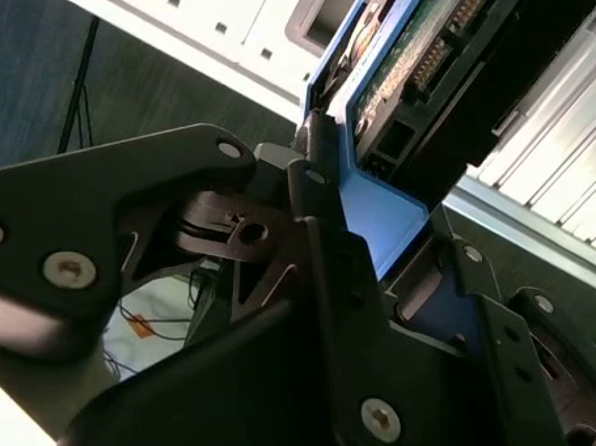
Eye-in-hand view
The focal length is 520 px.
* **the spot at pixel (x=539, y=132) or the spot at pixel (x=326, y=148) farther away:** spot at pixel (x=539, y=132)
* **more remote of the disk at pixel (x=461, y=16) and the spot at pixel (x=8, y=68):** spot at pixel (x=8, y=68)
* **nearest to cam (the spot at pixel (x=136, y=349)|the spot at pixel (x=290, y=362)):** spot at pixel (x=290, y=362)
